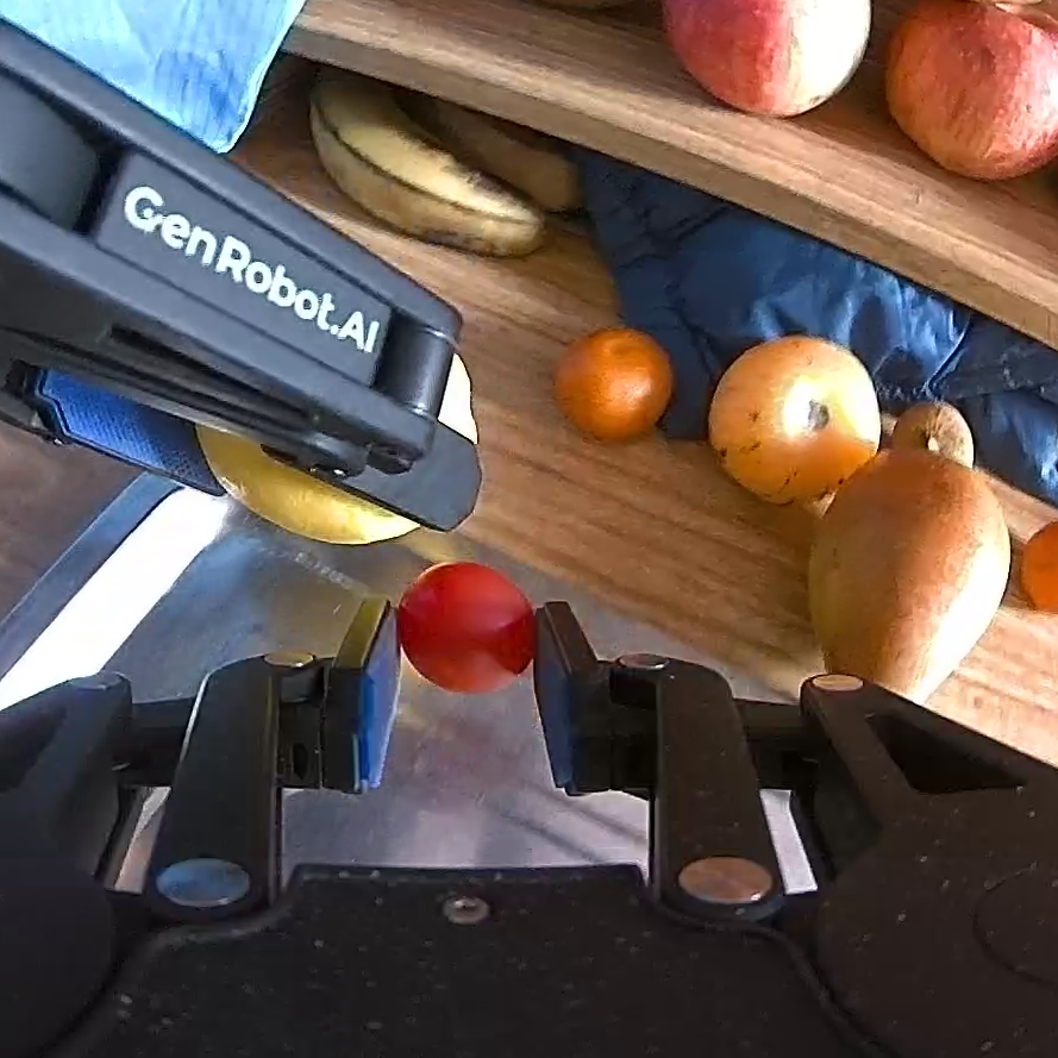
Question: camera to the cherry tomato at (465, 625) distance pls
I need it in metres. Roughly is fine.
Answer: 0.13 metres

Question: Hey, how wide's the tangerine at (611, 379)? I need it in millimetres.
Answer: 34 millimetres

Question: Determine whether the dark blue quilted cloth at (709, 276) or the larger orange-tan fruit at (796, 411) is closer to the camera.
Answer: the larger orange-tan fruit

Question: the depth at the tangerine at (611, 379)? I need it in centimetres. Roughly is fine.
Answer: 24 centimetres

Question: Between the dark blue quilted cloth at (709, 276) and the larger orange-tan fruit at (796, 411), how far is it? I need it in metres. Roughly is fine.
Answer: 0.06 metres

